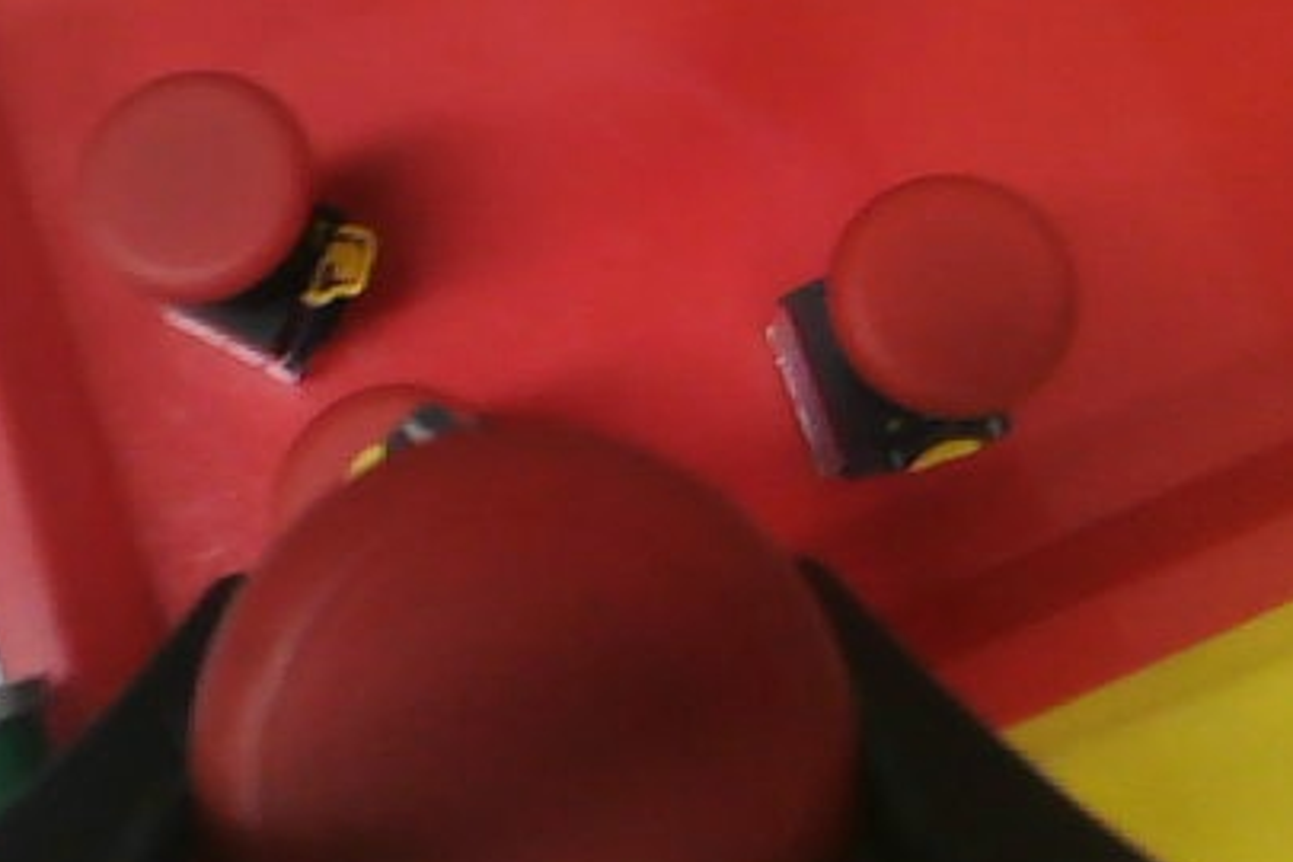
Which side of the frame should the arm head for if it wants to avoid the red cap at column 952, row 282: right or left?
a) left
b) right
a
A point further along the ray from the red button at column 528, row 726 past the red cap at column 952, row 282 lies on which side of the red cap at column 952, row 282, right or left?
a) right
b) left
a
